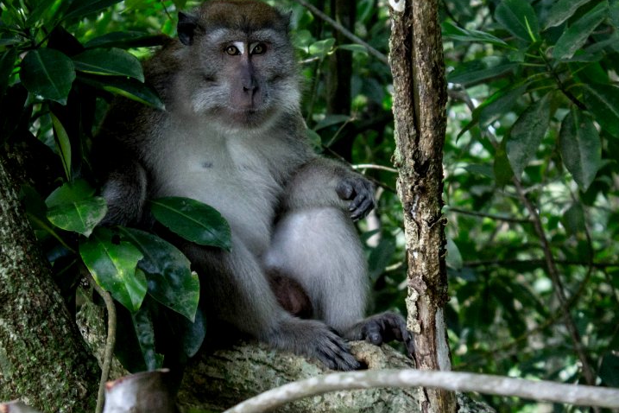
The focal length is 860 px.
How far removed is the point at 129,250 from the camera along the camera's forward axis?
3.24 m

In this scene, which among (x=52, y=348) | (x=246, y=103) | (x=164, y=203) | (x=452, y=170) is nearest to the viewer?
(x=52, y=348)

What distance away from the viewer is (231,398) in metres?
3.82

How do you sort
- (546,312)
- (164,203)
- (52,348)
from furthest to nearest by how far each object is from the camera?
1. (546,312)
2. (164,203)
3. (52,348)

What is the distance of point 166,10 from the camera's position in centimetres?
544

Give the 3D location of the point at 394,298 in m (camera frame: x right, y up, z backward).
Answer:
(0.58, -0.63, -5.88)

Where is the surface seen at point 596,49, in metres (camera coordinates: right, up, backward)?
(1.52, 0.83, -4.50)

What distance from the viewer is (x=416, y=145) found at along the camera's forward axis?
2.28 m

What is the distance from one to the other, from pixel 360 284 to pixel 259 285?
2.00 feet

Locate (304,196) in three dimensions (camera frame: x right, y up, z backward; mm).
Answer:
(-29, 56, -4846)

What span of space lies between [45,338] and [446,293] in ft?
4.35

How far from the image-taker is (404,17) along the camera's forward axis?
2.10 meters

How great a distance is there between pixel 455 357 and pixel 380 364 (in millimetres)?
3287

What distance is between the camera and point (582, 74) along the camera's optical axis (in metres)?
4.56

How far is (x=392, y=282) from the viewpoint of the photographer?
6.38 metres

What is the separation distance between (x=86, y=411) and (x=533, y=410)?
8455mm

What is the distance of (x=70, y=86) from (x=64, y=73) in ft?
0.30

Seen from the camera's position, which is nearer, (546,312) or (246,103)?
(246,103)

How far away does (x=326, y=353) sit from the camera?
4.01 metres

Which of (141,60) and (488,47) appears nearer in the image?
(141,60)

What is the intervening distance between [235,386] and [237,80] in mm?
1605

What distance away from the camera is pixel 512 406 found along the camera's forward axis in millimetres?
7175

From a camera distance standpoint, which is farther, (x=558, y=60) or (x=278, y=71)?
(x=278, y=71)
